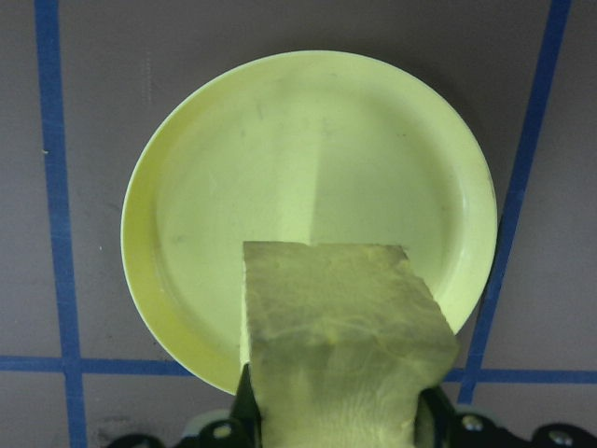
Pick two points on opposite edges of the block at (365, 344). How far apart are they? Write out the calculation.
Actual size ≈ 5.7 cm
Opposite edges: (248, 344), (457, 344)
Size in the image = 457 − 248 = 209 px
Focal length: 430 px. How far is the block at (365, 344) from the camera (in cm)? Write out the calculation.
Depth = focal length × actual size / size in the image = 430 × 5.7 / 209 = 11.7 cm
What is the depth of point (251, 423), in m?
0.120
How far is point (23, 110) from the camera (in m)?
0.201
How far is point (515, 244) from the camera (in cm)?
24.4
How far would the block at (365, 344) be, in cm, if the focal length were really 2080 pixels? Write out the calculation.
Depth = focal length × actual size / size in the image = 2080 × 5.7 / 209 = 56.7 cm
